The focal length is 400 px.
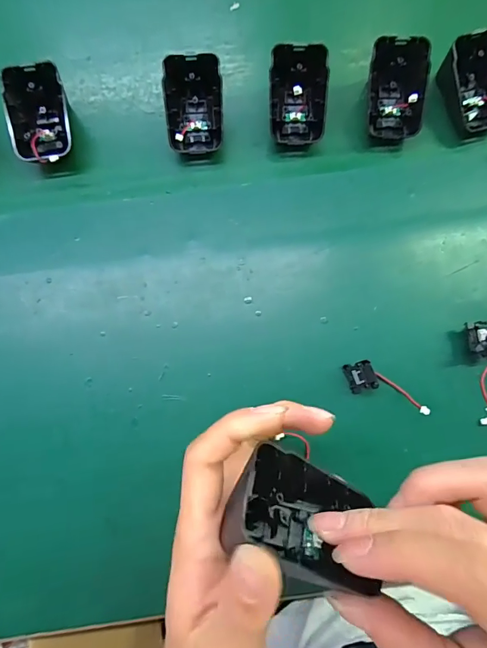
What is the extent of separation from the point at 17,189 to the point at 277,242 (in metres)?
0.21

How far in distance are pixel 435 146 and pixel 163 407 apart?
0.30m

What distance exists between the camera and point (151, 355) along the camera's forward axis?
0.29 metres

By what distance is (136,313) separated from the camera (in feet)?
0.97

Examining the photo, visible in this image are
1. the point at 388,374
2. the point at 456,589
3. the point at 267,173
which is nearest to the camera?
the point at 456,589

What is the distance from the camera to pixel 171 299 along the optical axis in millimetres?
298

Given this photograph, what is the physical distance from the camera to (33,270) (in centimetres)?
30.2

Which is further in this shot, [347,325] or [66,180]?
[66,180]

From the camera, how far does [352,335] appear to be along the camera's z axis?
11.60 inches

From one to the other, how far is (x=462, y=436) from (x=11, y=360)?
1.075 feet

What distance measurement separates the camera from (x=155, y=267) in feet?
0.99

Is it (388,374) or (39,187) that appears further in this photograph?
(39,187)

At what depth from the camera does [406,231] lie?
0.998 feet

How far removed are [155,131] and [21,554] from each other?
0.34m

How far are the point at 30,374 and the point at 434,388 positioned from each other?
0.957ft

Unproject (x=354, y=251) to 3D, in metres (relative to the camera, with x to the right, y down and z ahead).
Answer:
(0.084, -0.056, 0.304)

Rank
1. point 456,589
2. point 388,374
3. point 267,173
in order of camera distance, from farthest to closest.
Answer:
point 267,173 > point 388,374 > point 456,589

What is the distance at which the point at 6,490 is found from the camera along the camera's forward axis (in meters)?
0.28

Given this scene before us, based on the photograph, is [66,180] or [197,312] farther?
[66,180]

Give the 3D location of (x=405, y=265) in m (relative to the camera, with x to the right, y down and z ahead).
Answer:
(0.122, -0.045, 0.302)

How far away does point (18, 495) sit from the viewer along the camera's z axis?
284mm

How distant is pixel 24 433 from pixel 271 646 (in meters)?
0.26

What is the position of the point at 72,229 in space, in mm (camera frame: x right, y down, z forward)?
(-133, -74, 312)
